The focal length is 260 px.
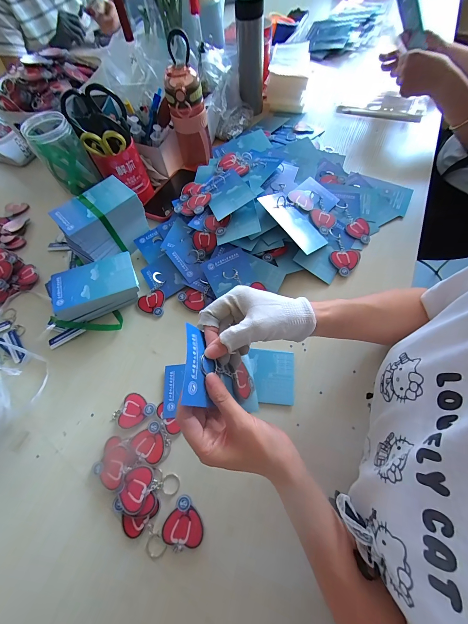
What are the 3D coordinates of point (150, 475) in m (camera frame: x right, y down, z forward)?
(-0.112, 0.220, 0.351)

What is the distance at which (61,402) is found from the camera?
409 mm

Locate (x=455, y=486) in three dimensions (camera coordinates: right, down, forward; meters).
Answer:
(0.160, 0.126, 0.188)

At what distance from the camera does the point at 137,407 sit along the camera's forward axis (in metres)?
0.395

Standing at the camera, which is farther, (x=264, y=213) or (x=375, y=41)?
(x=375, y=41)

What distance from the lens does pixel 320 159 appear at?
0.596 m

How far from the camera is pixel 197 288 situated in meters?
0.473

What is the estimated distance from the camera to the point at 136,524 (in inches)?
12.92

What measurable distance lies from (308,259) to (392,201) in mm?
255

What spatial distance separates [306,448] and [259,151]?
63.6 centimetres

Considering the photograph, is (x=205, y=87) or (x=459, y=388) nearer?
(x=459, y=388)

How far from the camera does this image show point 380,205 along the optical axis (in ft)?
1.775

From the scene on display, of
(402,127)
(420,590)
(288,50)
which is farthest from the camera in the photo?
(288,50)

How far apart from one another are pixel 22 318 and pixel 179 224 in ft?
1.129

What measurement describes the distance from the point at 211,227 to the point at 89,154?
0.925 feet

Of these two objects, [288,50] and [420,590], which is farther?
[288,50]

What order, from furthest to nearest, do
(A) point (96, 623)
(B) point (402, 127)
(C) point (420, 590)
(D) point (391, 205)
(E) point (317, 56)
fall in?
(E) point (317, 56) > (B) point (402, 127) > (D) point (391, 205) > (A) point (96, 623) > (C) point (420, 590)

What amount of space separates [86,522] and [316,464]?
0.305 meters

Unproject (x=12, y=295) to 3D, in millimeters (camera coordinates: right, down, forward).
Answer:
(-432, -32, 509)

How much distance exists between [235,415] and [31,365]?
0.397 m

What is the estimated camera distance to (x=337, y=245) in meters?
0.493

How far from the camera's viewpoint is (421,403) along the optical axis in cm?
24.1

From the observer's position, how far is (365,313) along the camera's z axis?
32.4cm
